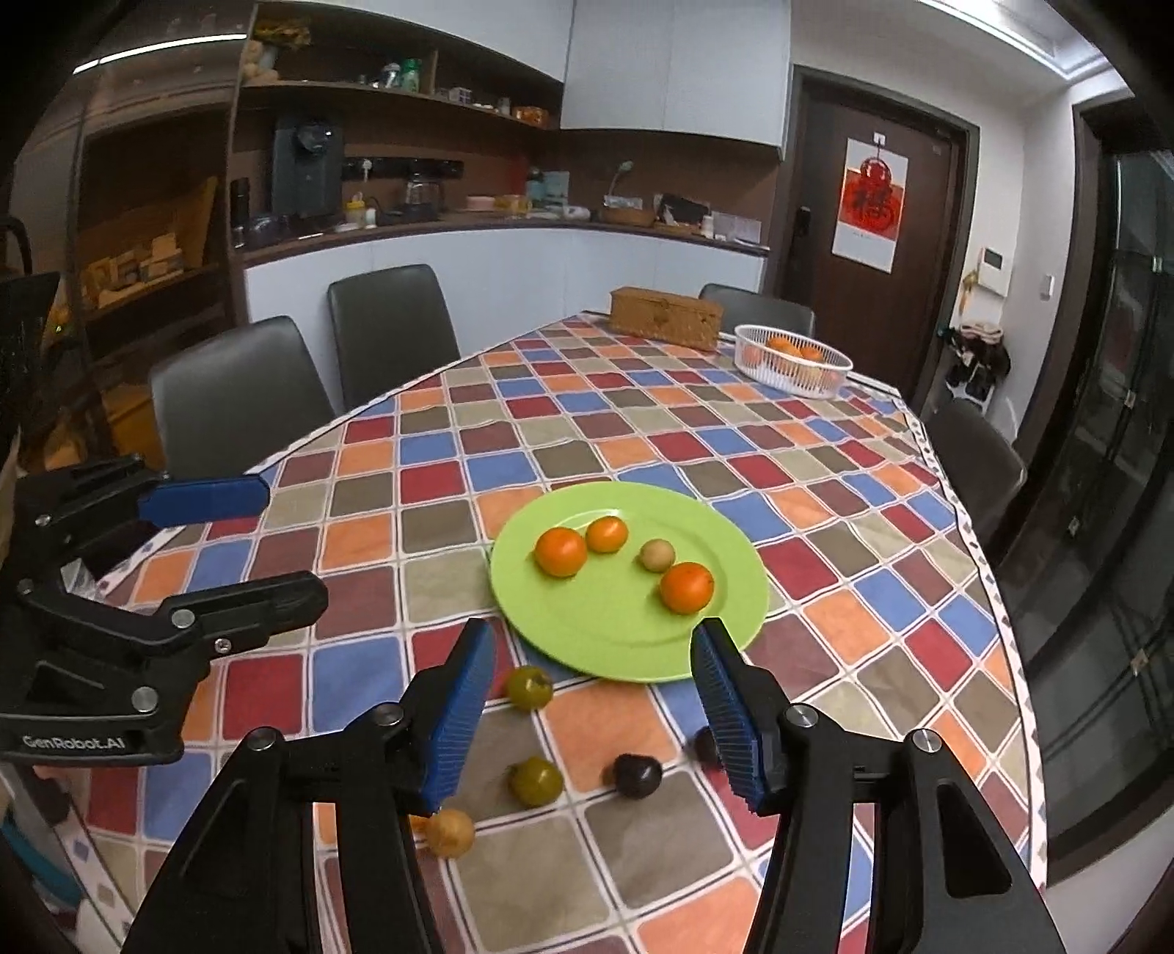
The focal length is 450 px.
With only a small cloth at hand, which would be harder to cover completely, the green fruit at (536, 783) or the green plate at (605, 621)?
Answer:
the green plate
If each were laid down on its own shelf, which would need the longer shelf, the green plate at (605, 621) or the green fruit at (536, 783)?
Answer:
the green plate
